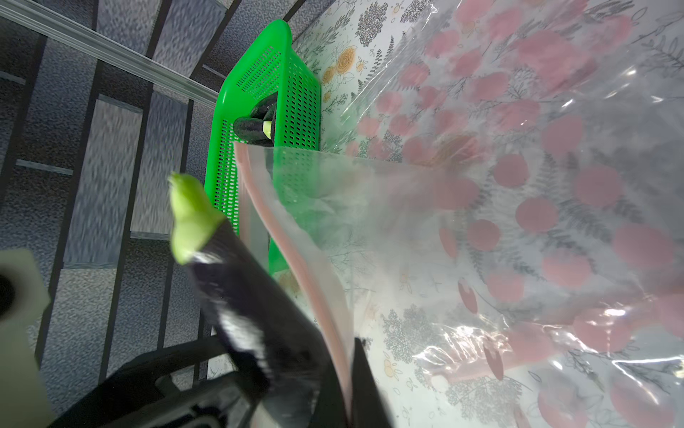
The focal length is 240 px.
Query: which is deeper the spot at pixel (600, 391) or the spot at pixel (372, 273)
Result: The spot at pixel (372, 273).
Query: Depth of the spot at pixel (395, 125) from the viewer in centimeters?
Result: 30.4 cm.
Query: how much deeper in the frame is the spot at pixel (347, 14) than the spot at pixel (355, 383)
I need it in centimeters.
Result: 33.0 cm.
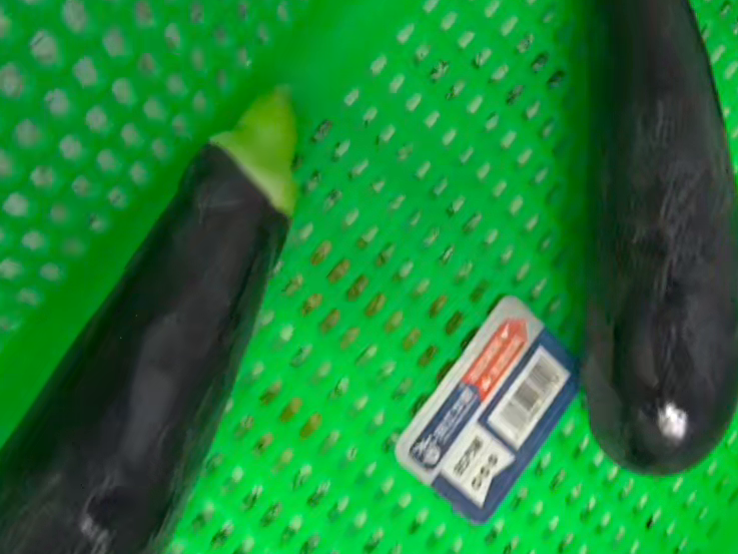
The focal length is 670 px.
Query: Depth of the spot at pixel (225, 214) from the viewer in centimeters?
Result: 16.0 cm.
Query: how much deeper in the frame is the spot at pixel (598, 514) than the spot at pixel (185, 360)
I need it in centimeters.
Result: 4.0 cm.
